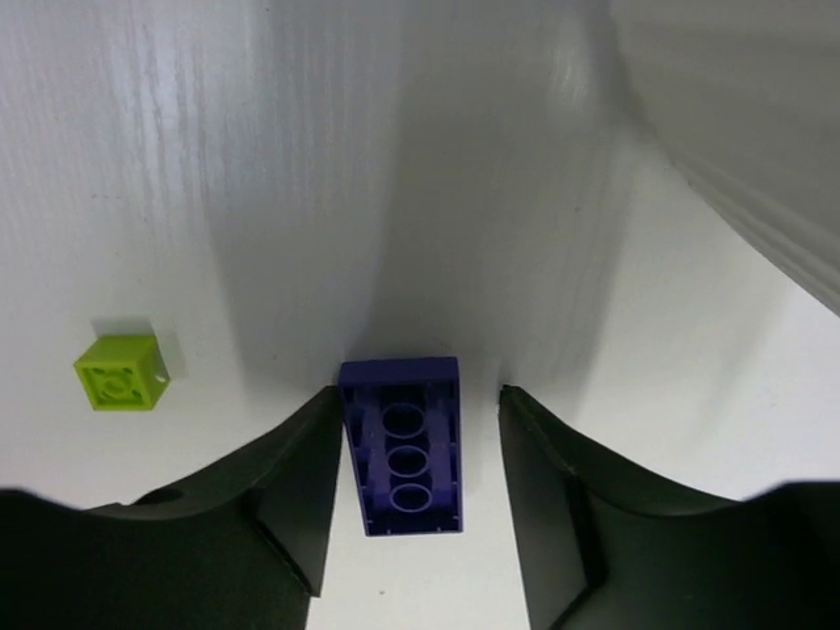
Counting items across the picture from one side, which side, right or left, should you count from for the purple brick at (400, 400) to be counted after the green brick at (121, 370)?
left
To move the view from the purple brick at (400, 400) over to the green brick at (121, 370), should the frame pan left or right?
left
